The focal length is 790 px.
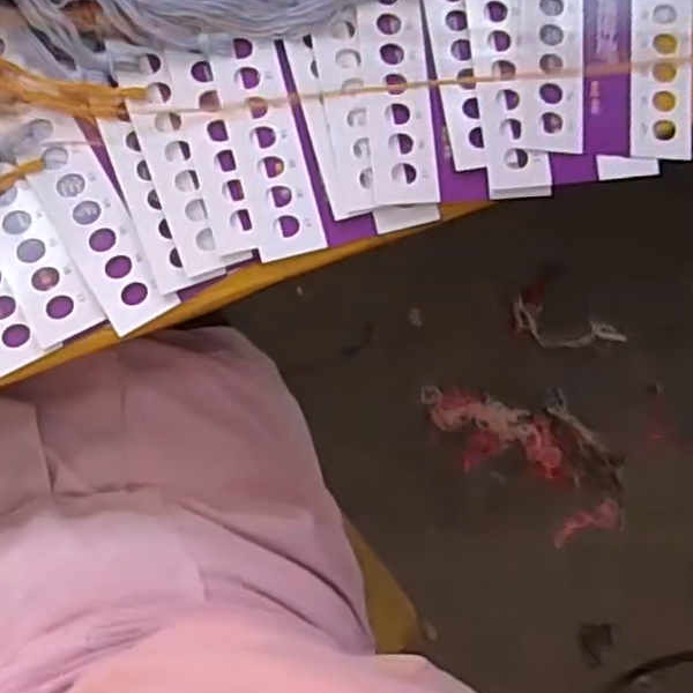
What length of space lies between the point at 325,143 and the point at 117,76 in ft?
0.310

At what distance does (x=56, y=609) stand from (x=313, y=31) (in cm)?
27.5

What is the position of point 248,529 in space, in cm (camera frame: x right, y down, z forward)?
(-5.5, 9.8, 42.2)

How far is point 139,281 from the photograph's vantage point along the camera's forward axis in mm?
327

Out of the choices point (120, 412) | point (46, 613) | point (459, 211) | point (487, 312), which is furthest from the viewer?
point (487, 312)

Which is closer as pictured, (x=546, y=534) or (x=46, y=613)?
(x=46, y=613)

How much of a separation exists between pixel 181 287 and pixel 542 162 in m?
0.174

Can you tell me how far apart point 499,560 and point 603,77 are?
91.0cm

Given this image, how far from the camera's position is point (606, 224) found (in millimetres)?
1151

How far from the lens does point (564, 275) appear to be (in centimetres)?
117.6

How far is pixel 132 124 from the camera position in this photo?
0.324 metres

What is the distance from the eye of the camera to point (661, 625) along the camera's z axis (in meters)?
1.168

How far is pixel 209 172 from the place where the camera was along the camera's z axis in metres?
0.334

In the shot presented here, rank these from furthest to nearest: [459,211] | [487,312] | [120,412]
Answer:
1. [487,312]
2. [120,412]
3. [459,211]

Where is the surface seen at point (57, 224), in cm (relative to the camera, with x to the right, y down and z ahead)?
(-12.4, -5.2, 31.9)

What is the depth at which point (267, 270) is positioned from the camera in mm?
345

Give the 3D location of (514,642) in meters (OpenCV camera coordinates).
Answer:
(0.231, 0.428, 1.212)

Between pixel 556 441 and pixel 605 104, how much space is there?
0.808 metres

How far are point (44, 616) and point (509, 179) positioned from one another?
281mm

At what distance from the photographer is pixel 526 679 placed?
121.7 centimetres

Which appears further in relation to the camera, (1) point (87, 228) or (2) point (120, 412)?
(2) point (120, 412)

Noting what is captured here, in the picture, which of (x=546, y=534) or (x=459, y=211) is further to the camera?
(x=546, y=534)

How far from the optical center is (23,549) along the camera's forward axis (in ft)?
1.137
